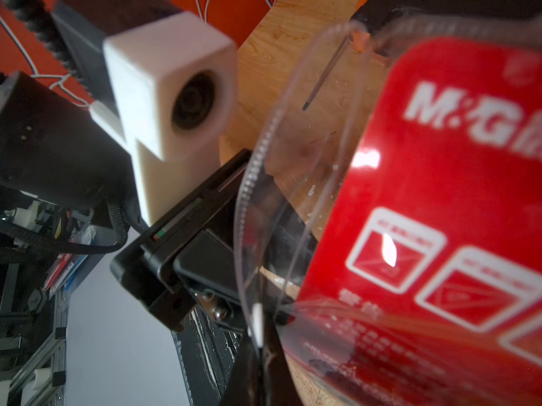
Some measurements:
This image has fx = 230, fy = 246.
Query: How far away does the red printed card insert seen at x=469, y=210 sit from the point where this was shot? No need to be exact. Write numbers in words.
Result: Fifty millimetres.
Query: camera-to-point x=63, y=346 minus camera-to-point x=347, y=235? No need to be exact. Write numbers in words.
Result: Five hundred thirty-seven millimetres.
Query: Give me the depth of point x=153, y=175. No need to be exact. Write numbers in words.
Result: Ninety-nine millimetres.
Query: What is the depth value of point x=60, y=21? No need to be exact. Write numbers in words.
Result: Sixty-five millimetres.
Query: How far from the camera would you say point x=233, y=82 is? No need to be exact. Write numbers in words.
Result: Eighty-four millimetres.
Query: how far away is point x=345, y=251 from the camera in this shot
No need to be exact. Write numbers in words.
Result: Sixty-eight millimetres.
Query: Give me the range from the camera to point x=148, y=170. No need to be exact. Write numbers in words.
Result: Ninety-five millimetres.
